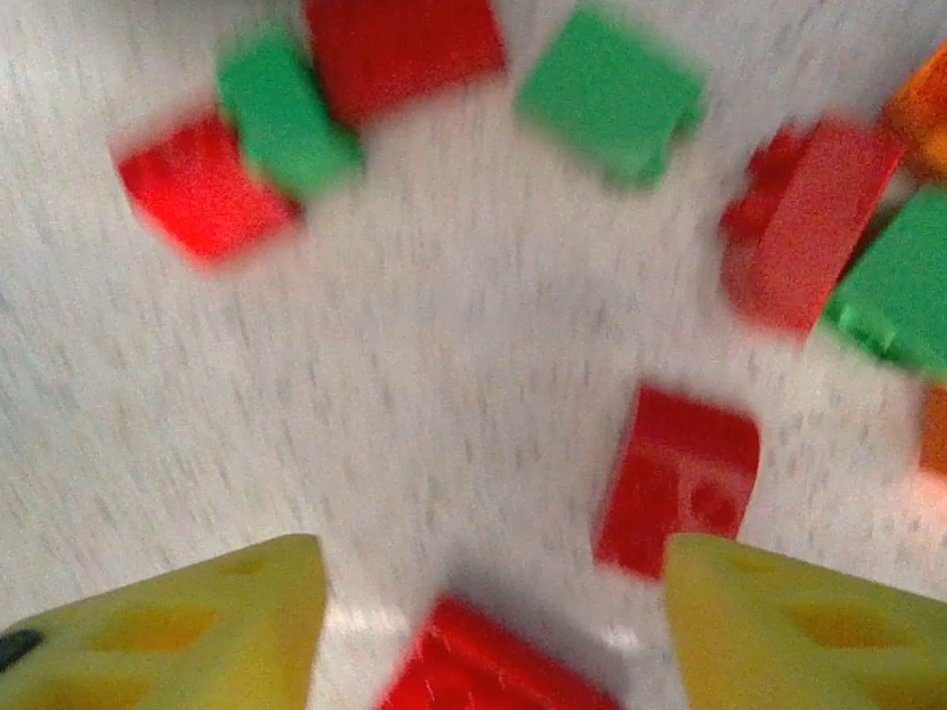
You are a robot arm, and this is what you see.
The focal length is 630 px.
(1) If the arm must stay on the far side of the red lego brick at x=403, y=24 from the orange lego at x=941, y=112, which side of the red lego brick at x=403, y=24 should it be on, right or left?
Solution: left
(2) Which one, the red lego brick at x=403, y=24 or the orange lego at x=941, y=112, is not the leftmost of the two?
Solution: the orange lego
